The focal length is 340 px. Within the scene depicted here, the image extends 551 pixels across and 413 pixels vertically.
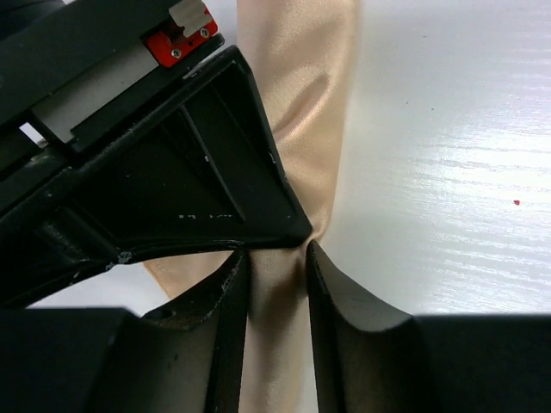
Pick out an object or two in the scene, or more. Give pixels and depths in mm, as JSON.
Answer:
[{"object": "roll", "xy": [300, 95], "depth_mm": 146}]

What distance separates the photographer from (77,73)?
70mm

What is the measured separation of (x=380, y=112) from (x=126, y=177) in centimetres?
11.0

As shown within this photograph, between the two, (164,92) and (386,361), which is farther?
(164,92)

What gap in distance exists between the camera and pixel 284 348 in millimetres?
154

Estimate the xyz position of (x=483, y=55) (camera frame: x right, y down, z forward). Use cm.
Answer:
(8.3, -6.3, 13.7)

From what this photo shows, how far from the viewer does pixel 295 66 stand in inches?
5.73

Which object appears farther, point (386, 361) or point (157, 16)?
point (157, 16)

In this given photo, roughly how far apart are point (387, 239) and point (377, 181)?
2.6 cm

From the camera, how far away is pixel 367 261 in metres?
0.150

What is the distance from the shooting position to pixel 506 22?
134mm

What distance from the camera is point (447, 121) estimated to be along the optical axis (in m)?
0.141

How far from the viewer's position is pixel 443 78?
14.1 cm

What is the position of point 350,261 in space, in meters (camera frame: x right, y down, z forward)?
(0.032, 0.024, 0.153)

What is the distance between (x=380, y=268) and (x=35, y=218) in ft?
0.412

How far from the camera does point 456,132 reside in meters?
0.140

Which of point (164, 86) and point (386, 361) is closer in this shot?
point (386, 361)

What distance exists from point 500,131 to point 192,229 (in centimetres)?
12.5
